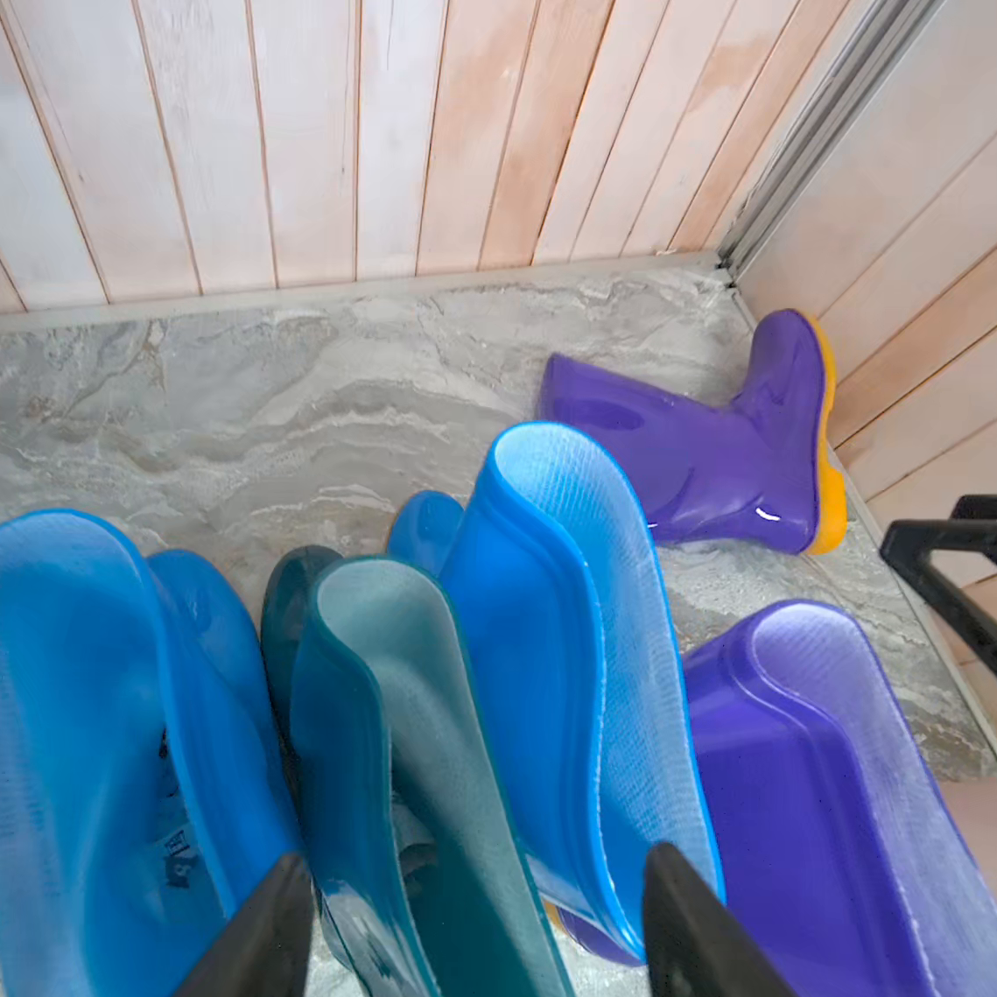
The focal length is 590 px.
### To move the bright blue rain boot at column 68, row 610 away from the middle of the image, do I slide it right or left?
Left.

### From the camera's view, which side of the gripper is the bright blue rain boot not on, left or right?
Right.

